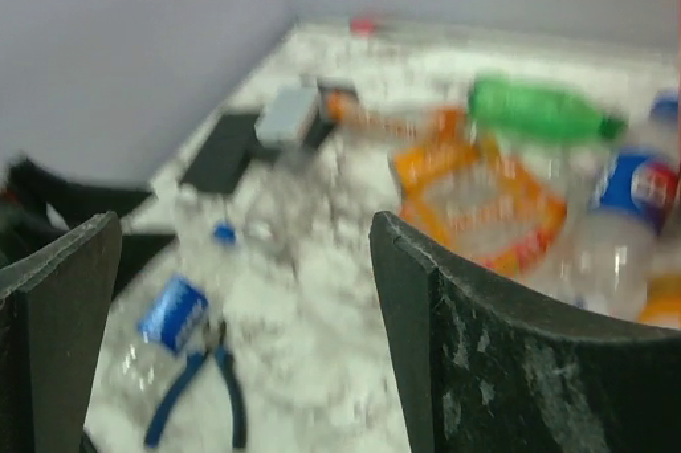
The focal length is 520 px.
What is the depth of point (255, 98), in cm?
90.9
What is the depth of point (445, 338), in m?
0.087
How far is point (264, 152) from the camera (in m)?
0.758
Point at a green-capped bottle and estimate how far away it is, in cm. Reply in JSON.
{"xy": [538, 111], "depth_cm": 56.4}
